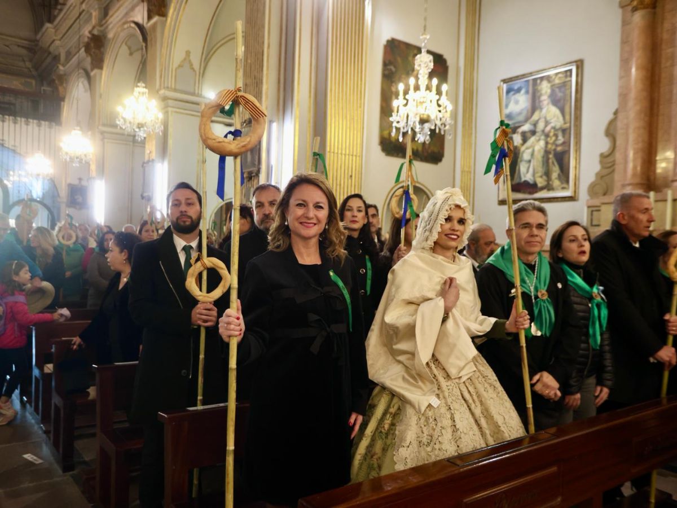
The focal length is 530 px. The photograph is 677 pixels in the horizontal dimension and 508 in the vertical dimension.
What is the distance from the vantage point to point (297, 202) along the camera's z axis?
2.05m

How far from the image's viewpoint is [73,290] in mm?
6773

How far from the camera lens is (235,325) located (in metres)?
1.77

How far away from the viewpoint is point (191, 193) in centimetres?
283

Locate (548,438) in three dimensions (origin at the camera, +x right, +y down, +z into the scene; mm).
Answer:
(793, 697, 2002)

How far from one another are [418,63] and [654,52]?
305 centimetres

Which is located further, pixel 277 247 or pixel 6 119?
pixel 6 119

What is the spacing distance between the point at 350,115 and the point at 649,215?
505cm

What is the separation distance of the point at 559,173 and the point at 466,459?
290 inches

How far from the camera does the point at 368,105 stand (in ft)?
27.3

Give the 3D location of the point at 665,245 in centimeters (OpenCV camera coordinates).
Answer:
(197, -5, 320)

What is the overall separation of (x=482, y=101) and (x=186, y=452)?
8661mm

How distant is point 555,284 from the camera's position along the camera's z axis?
109 inches

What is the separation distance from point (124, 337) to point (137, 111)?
7.56 m

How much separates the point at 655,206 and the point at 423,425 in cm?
577

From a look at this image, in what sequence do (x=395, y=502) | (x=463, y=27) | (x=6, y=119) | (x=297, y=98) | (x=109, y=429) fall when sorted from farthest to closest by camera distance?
1. (x=6, y=119)
2. (x=463, y=27)
3. (x=297, y=98)
4. (x=109, y=429)
5. (x=395, y=502)

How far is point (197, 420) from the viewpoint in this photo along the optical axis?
7.50 ft

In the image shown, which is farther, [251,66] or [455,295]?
[251,66]

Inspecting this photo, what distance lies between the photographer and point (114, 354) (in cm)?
379

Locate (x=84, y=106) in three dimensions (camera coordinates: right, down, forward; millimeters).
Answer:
(-8037, -4676, 16812)

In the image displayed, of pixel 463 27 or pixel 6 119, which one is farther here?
pixel 6 119

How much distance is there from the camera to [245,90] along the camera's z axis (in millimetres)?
7730

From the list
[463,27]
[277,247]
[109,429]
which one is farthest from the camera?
[463,27]
